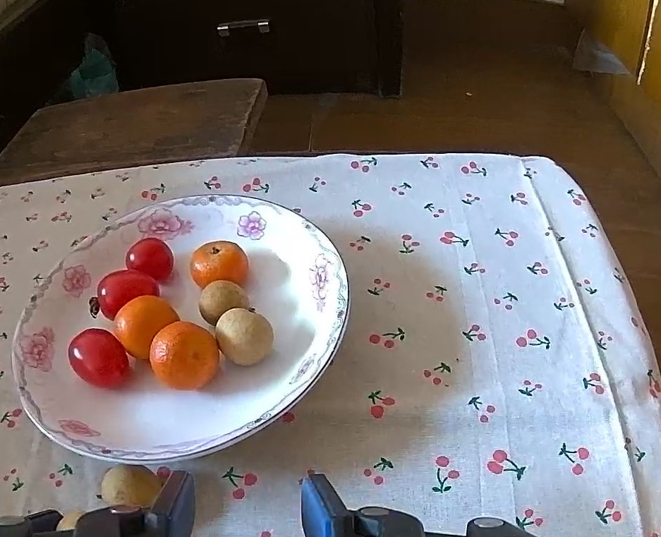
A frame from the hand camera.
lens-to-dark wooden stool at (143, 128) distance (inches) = 18.5
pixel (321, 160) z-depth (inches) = 15.5
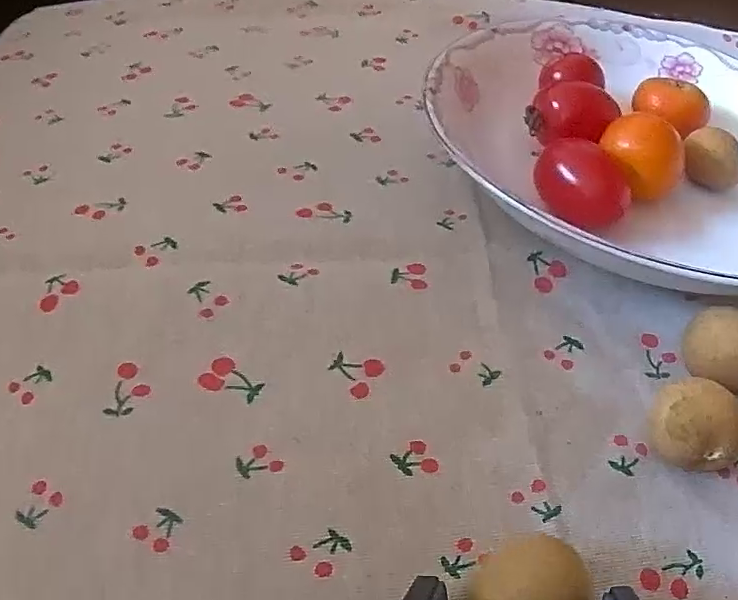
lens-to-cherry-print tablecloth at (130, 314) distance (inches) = 8.8
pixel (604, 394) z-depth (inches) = 8.4
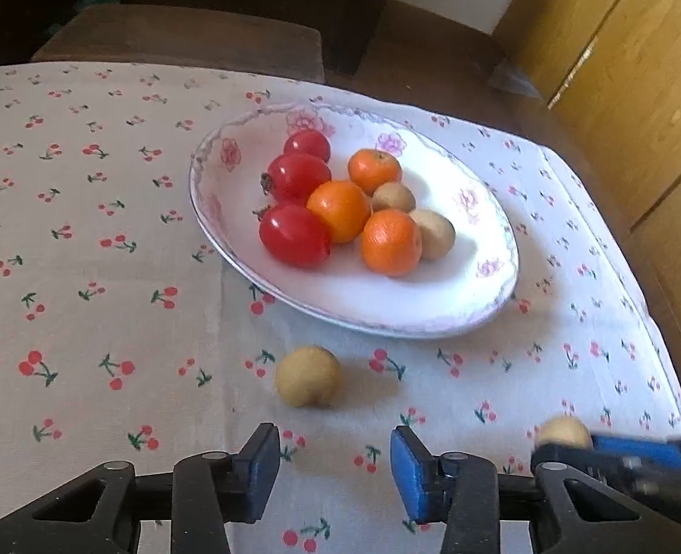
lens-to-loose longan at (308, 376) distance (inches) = 7.0
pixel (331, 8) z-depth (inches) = 32.4
